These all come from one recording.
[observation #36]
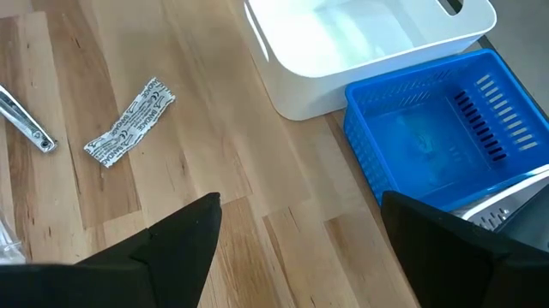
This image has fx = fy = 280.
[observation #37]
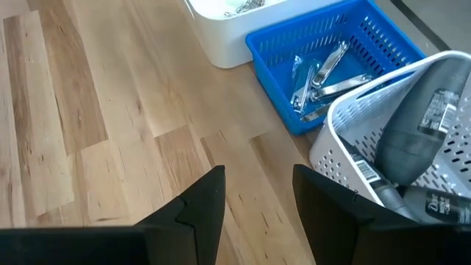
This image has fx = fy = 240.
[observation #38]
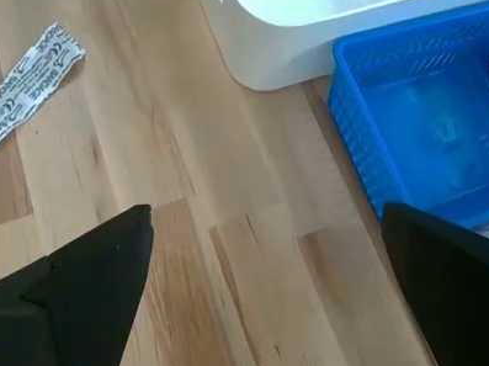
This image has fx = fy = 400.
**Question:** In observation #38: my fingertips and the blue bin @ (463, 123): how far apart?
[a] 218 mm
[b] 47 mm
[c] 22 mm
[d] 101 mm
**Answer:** a

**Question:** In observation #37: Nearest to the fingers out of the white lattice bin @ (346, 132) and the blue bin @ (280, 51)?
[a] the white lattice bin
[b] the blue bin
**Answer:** a

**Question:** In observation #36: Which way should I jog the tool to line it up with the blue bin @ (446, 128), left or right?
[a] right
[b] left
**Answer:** a

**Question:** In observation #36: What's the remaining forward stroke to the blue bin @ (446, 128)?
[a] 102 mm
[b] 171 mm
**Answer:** b

